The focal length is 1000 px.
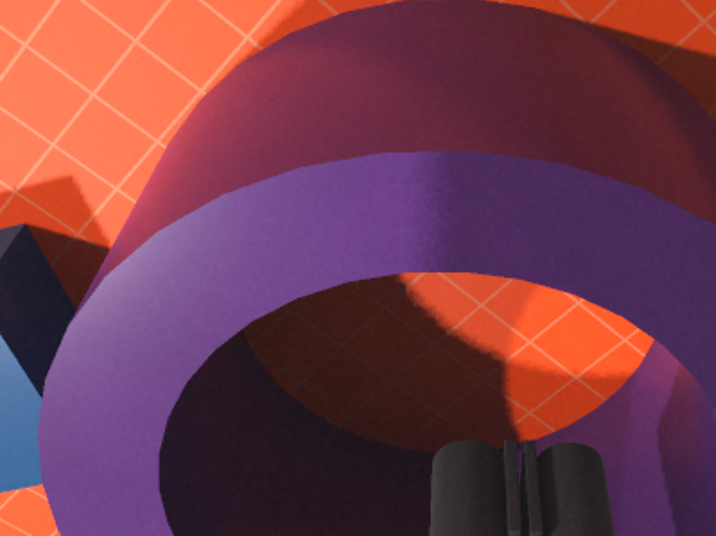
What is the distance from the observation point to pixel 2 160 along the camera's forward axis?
0.167 metres

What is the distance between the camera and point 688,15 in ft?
0.467

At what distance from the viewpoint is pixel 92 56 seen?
15.5 centimetres

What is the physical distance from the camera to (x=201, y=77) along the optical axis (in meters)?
0.156

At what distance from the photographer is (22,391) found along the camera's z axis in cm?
16.8

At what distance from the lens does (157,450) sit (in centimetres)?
13.4

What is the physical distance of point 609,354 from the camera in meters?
0.179
